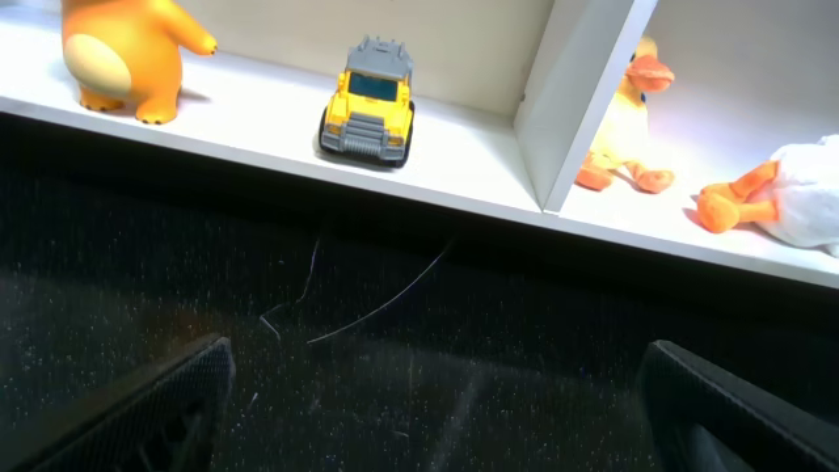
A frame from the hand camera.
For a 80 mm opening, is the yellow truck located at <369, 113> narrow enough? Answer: Yes.
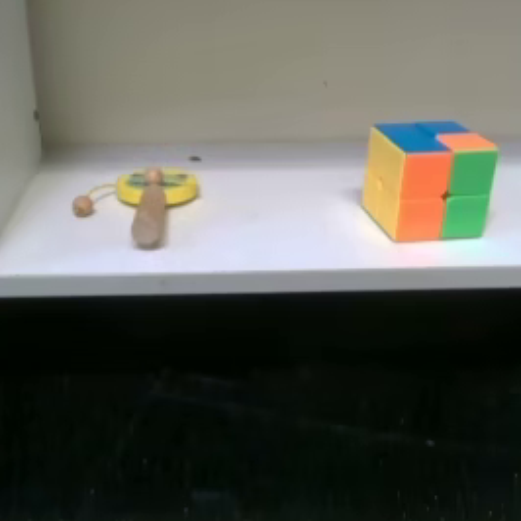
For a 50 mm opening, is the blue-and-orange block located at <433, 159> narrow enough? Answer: No.
